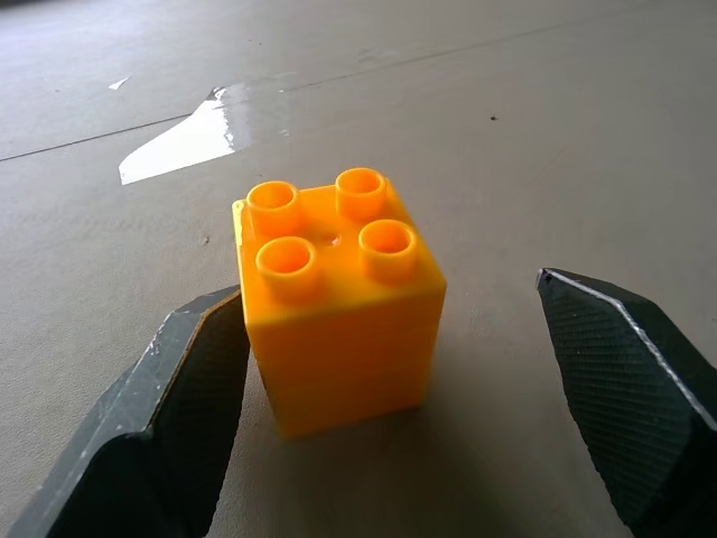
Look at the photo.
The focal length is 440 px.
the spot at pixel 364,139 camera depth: 179 millimetres
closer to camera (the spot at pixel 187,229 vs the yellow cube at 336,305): the yellow cube at 336,305
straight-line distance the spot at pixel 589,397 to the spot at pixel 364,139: 132 millimetres
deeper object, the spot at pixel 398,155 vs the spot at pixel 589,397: the spot at pixel 398,155
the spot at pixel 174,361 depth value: 67 millimetres
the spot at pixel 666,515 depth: 62 millimetres
